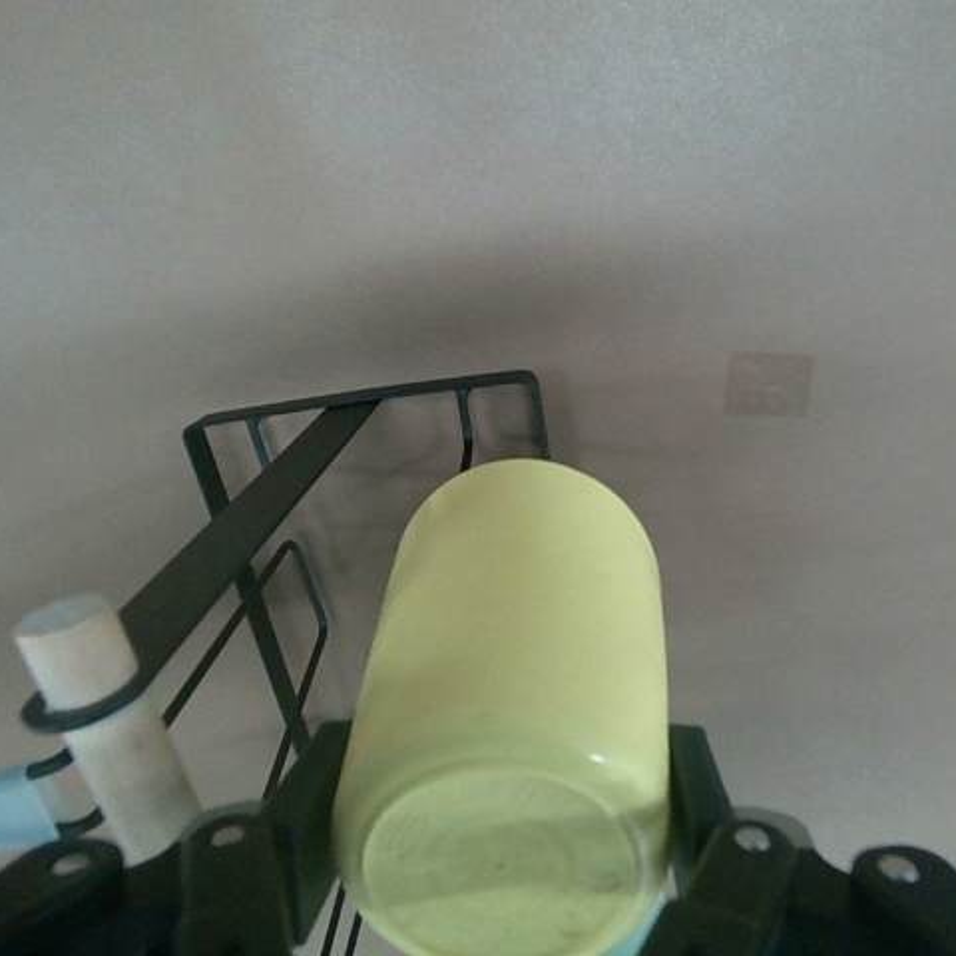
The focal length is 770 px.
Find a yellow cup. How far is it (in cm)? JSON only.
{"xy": [498, 807], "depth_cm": 11.7}
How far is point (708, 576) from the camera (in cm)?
30.7
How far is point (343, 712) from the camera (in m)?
0.337
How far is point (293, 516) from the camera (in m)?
0.302
